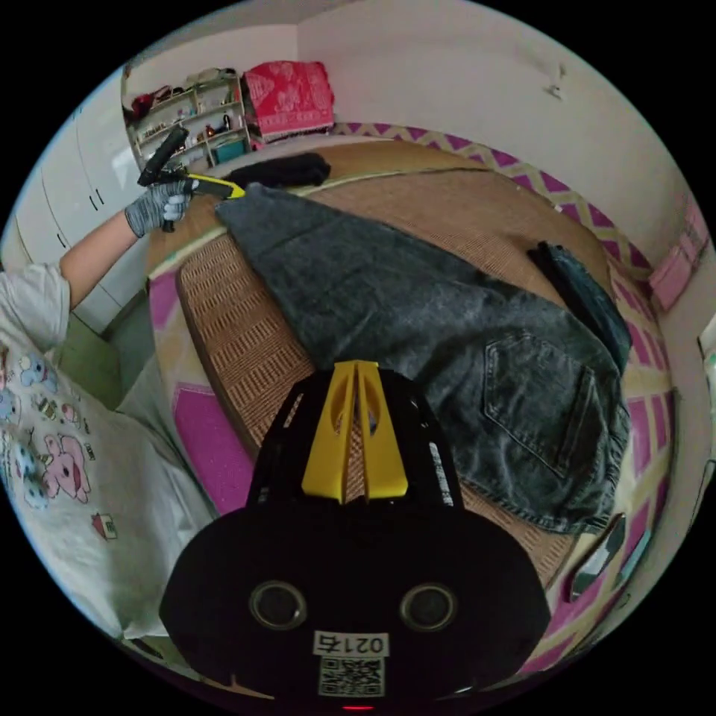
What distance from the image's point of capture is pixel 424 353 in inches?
10.99

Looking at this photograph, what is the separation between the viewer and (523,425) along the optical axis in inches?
8.87

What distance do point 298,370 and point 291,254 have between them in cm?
25.5

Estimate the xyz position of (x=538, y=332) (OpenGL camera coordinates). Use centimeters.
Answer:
(29.8, 5.3, -27.7)

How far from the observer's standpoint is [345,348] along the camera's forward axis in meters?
0.29

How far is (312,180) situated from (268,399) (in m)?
0.71

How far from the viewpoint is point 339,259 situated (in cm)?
37.1

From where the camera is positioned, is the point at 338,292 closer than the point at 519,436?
No

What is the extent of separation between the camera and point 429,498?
55mm

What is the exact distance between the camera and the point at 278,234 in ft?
1.38

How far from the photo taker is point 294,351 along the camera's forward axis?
296 millimetres

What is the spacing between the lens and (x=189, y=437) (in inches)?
9.69

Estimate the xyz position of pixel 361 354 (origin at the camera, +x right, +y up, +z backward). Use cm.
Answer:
(0.2, 1.3, -27.9)

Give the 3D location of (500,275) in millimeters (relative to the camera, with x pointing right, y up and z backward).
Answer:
(302, 190, -373)

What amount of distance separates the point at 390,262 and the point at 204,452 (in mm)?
438

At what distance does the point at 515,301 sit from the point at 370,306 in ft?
0.84

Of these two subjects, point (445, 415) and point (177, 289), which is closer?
point (445, 415)

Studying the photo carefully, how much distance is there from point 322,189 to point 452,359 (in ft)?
2.25

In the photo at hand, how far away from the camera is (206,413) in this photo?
26.0 cm

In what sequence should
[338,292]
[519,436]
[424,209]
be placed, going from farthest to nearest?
[424,209] → [338,292] → [519,436]

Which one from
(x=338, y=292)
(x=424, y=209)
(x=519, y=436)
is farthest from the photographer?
(x=424, y=209)

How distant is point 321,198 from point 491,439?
71.5cm
